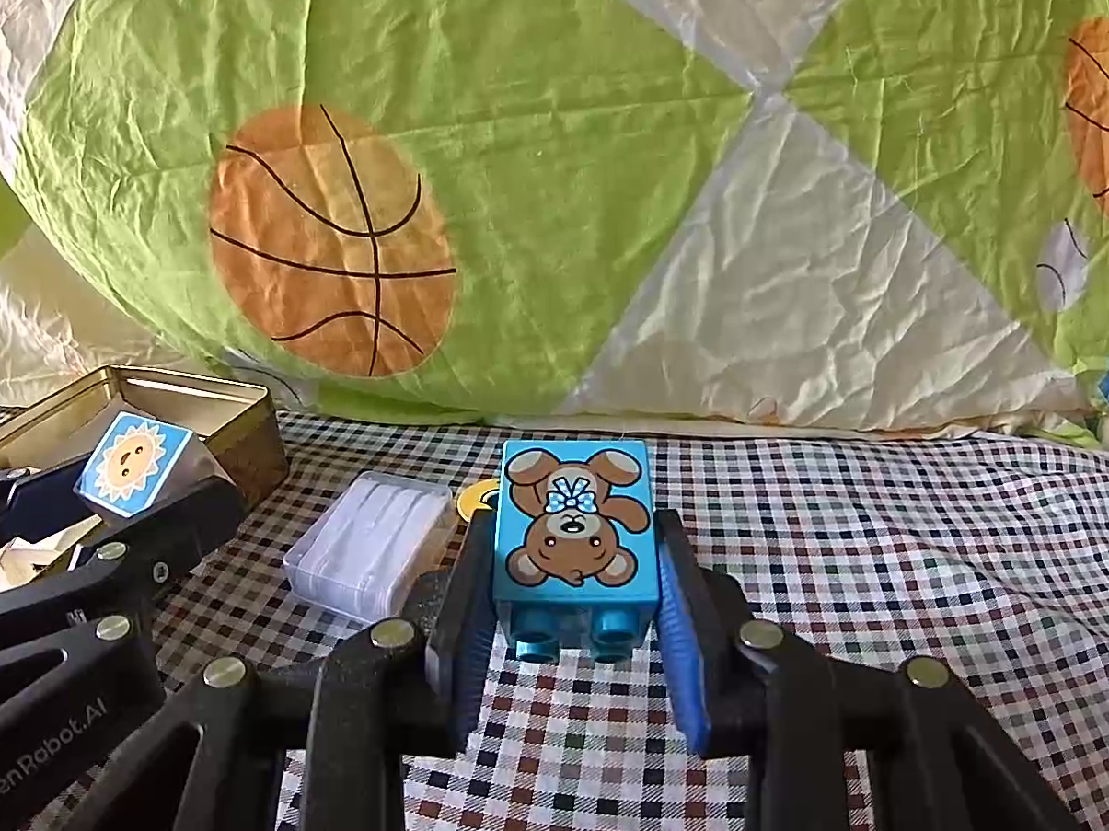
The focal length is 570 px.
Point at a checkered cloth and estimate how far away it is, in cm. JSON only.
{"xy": [868, 528], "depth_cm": 25.6}
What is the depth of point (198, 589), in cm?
20.8
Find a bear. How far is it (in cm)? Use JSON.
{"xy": [571, 541], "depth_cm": 10.4}
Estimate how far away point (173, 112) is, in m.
0.245
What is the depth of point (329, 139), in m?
0.261
